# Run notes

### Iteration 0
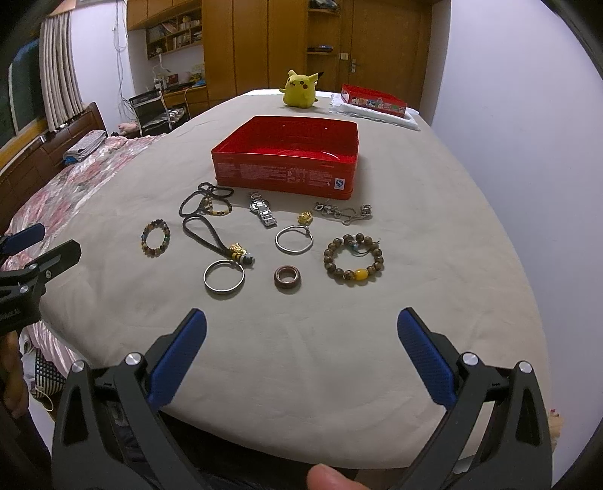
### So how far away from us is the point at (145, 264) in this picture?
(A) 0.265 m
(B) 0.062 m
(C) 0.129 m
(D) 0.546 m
A

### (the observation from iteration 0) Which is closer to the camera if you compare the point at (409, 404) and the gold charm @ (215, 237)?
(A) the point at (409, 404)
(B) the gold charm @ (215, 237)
A


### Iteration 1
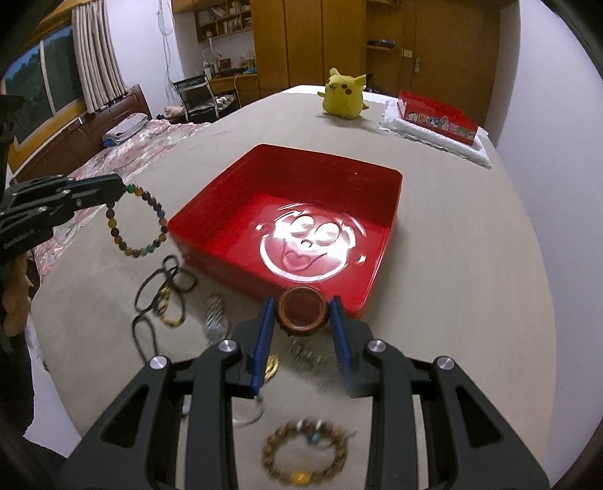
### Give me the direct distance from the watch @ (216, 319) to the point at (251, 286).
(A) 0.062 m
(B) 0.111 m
A

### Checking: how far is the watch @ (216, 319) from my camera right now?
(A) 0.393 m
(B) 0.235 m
B


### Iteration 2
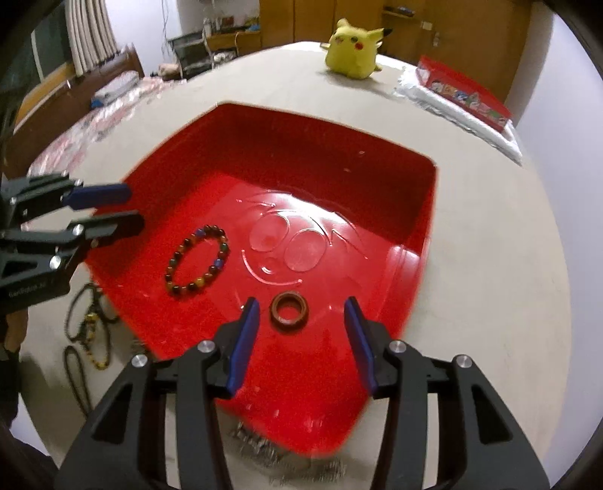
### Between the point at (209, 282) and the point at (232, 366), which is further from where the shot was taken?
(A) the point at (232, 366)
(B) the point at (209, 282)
B


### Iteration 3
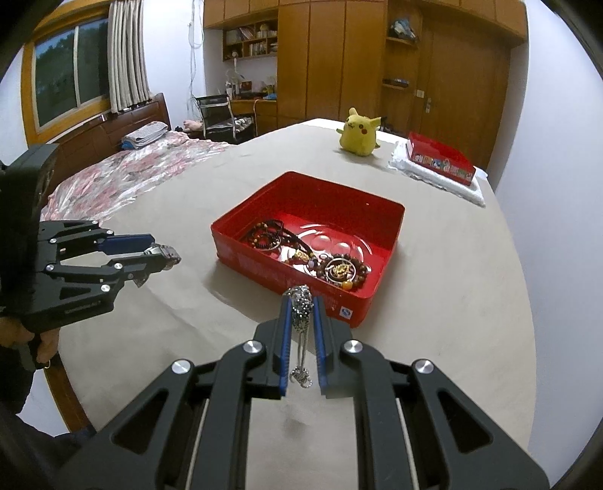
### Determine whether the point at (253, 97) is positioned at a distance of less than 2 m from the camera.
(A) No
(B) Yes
A

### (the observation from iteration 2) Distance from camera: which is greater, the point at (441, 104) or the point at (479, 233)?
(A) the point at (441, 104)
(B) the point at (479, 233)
A

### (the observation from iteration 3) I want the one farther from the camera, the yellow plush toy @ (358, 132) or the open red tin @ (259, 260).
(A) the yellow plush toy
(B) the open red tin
A


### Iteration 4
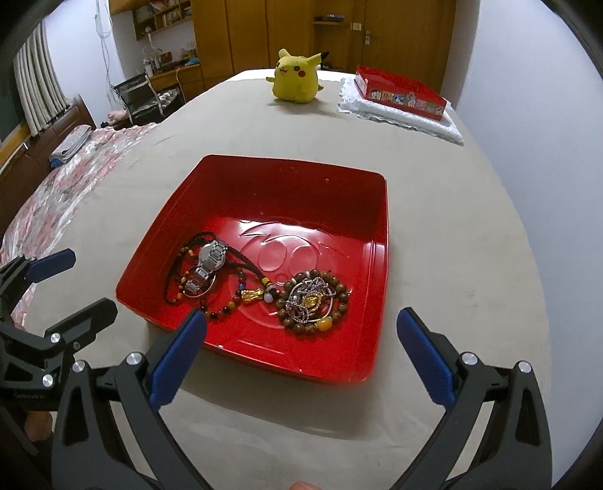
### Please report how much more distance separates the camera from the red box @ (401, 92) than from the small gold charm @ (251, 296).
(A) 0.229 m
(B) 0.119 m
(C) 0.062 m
A

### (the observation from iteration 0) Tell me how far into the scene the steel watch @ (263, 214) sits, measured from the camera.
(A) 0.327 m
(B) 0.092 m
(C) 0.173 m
A

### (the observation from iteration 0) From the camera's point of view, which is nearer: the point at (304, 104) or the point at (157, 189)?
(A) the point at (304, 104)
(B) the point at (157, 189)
B

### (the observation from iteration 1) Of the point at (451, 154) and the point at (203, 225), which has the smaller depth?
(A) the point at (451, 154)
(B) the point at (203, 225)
B

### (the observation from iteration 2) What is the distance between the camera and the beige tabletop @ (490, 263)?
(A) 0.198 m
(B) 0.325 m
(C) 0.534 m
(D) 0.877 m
A

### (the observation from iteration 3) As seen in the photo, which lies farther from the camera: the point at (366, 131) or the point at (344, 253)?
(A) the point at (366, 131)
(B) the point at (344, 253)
A

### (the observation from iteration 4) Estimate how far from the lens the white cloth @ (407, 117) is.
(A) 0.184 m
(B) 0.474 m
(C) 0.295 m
B

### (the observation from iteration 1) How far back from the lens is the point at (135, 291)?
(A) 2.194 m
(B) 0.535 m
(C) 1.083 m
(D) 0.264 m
D

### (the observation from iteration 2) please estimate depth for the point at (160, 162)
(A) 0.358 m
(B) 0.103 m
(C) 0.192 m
C

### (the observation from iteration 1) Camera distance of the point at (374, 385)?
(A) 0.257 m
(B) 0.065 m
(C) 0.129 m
B

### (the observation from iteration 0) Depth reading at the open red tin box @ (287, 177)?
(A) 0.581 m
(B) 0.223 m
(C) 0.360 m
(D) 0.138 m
C

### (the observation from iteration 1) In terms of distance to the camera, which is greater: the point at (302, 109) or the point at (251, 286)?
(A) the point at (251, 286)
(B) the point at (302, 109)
B

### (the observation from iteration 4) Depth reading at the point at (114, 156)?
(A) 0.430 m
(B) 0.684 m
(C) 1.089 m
C

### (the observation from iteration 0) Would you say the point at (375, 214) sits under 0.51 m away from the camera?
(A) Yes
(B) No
A

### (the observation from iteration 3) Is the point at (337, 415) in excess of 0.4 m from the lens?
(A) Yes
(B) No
B

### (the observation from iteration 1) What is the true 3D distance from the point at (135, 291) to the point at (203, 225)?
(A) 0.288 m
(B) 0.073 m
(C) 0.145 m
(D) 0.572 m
C

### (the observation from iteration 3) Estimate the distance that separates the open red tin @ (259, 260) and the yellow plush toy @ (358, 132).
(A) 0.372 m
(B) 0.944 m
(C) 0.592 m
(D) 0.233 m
C

